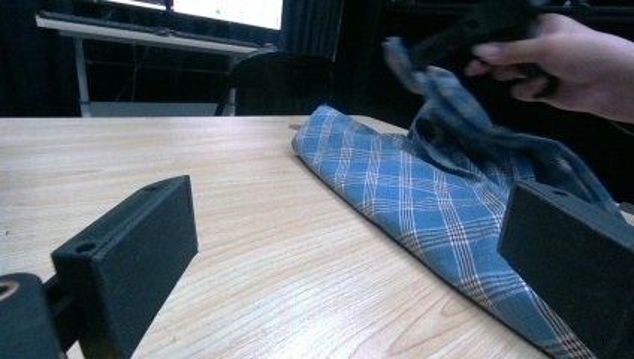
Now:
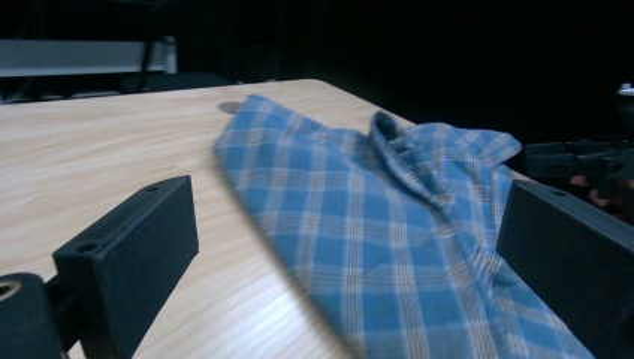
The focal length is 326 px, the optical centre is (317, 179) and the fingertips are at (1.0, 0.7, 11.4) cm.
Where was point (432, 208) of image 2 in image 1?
[466, 178]
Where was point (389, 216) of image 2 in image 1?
[432, 177]
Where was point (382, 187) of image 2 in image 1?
[425, 163]
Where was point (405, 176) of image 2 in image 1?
[444, 162]
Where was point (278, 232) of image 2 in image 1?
[346, 184]
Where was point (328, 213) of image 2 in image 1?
[384, 173]
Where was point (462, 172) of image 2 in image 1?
[488, 159]
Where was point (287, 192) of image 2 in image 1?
[352, 162]
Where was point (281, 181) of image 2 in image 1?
[347, 156]
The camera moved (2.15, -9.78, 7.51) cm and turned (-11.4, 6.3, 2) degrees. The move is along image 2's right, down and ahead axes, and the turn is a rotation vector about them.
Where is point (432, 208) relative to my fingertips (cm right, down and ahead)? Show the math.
Same point in image 1: (466, 178)
Lens distortion: small
Without the rotation = (466, 178) rotated by (11.4, -6.3, -2) degrees = (426, 109)
Shift in y = 109 - 208 = -99 px
Pixels from centre = 109 - 179 = -70 px
Depth = (focal length · move down - pixels from centre · move ahead) / shift = (326 · (-9.78) - (-70) · 7.51) / (-99) = (-3188.28 - (-525.7)) / (-99) = -2662.58 / (-99) = 26.9 cm
Right of the camera = (x - centre x) · depth / focal length = (432 - 317) · 26.9 / 326 = 9.5 cm
Down from the camera = (y - centre y) · depth / focal length = (208 - 179) · 26.9 / 326 = 2.4 cm
Offset = (right, down, depth) - fingertips = (9.5, 2.4, 26.9) - (1.0, 0.7, 11.4) = (8.5, 1.7, 15.5) cm
Would the fingertips close on that exact spot? no
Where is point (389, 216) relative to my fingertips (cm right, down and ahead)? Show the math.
Same point in image 1: (432, 177)
Lens distortion: small
Without the rotation = (432, 177) rotated by (11.4, -6.3, -2) degrees = (394, 109)
Shift in y = 109 - 216 = -107 px
Pixels from centre = 109 - 179 = -70 px
Depth = (focal length · move down - pixels from centre · move ahead) / shift = (326 · (-9.78) - (-70) · 7.51) / (-107) = (-3188.28 - (-525.7)) / (-107) = -2662.58 / (-107) = 24.9 cm
Right of the camera = (x - centre x) · depth / focal length = (389 - 317) · 24.9 / 326 = 5.5 cm
Down from the camera = (y - centre y) · depth / focal length = (216 - 179) · 24.9 / 326 = 2.8 cm
Offset = (right, down, depth) - fingertips = (5.5, 2.8, 24.9) - (1.0, 0.7, 11.4) = (4.5, 2.1, 13.5) cm
Would the fingertips close on that exact spot? no
